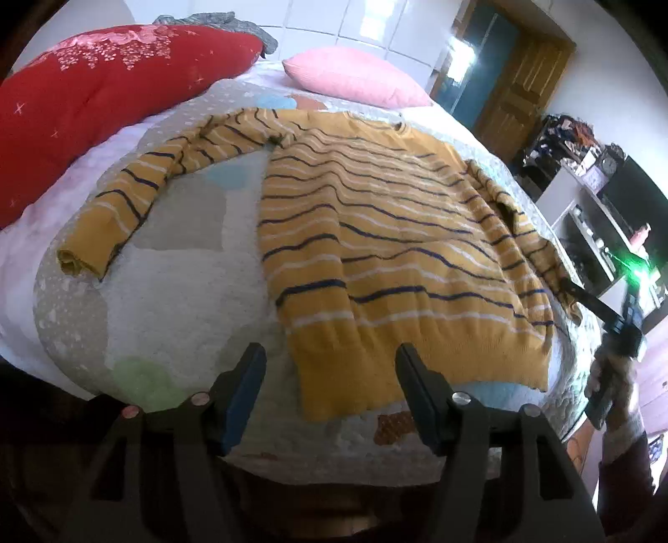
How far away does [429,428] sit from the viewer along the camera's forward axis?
66 millimetres

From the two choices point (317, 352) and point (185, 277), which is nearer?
point (317, 352)

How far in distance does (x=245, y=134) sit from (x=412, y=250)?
0.27m

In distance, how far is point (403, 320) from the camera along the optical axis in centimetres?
17.5

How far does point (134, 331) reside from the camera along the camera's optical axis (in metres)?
0.14

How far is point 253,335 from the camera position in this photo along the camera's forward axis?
161 millimetres

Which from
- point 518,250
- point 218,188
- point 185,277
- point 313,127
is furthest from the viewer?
point 313,127

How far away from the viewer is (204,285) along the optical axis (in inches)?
6.63

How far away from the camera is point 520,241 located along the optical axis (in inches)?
13.48

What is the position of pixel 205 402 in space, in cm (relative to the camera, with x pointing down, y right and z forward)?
(3.9, -4.0, 6.8)

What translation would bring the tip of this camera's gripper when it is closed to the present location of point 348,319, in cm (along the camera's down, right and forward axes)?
(-1.1, 1.1, 2.0)

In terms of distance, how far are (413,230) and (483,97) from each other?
11.546 ft

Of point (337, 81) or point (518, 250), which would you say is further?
point (337, 81)

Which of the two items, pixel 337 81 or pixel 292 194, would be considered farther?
pixel 337 81

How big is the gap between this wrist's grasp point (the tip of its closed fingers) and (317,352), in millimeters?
15

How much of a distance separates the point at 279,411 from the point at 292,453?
2.9cm

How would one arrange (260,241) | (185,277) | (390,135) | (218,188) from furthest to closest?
(390,135)
(218,188)
(260,241)
(185,277)

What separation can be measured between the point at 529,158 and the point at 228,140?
8.354 feet

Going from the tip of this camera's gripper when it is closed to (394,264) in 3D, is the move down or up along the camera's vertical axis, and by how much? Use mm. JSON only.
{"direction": "up", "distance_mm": 47}

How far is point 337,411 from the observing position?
0.13 m

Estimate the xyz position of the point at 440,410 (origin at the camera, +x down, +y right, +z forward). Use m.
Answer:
(0.040, 0.034, 0.066)

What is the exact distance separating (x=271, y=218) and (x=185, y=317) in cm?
11.2

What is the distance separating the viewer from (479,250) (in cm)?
25.8

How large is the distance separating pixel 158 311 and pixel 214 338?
47 mm

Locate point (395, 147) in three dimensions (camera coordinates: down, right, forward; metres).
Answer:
(-0.233, 0.114, 0.400)

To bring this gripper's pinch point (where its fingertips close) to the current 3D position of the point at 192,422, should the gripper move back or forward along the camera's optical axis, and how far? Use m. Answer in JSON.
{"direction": "back", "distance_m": 0.073}

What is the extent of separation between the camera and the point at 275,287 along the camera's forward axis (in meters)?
0.17
